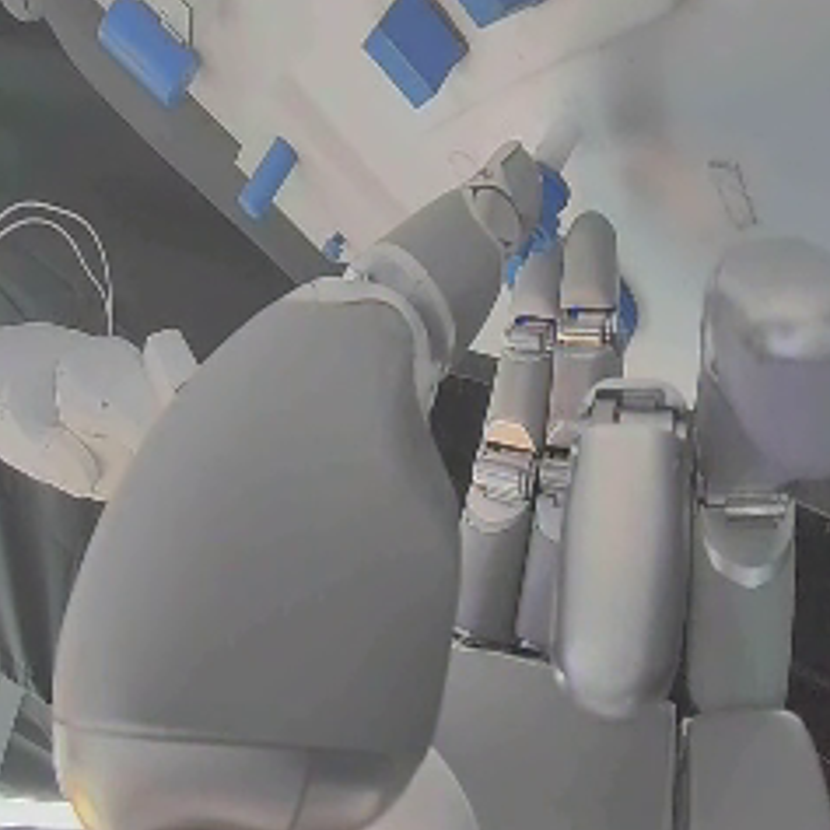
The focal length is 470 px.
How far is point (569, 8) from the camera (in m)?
0.09
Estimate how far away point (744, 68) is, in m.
0.08
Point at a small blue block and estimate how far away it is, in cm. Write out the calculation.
Location: (415, 36)
Edge pixels: (385, 12), (447, 74)
Span in pixels = √((447 - 385)² + (74 - 12)²) = 88 px
Real span ≈ 2.1 cm
Distance = focal length · real span / span in pixels = 470 · 2.1 / 88 = 11.2 cm
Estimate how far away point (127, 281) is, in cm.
101.9
